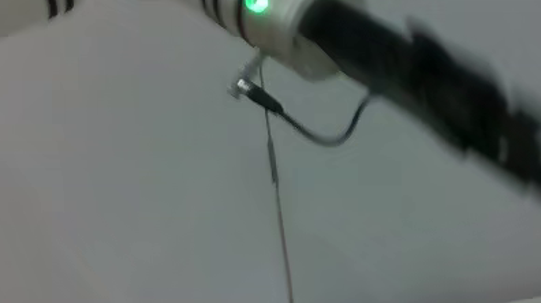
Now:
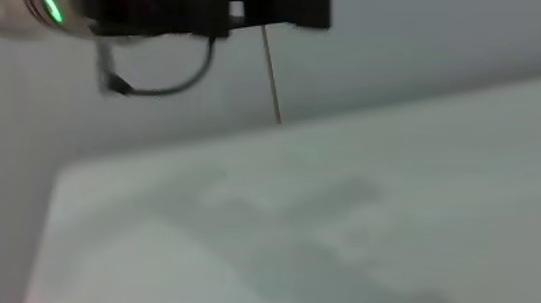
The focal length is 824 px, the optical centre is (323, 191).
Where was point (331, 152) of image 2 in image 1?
out of view
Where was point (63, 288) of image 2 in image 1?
out of view
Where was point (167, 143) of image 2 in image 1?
out of view
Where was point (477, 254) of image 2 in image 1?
out of view
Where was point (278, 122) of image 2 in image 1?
out of view
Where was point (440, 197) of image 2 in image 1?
out of view
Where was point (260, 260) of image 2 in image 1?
out of view
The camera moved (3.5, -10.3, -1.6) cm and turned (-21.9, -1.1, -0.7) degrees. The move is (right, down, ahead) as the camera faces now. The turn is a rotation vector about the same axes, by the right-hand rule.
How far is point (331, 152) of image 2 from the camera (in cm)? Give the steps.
Same point in image 1: out of view, so can't triangulate
Depth ~ 75.6 cm
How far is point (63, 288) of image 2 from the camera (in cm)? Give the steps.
Same point in image 1: out of view, so can't triangulate
Depth ~ 60.2 cm
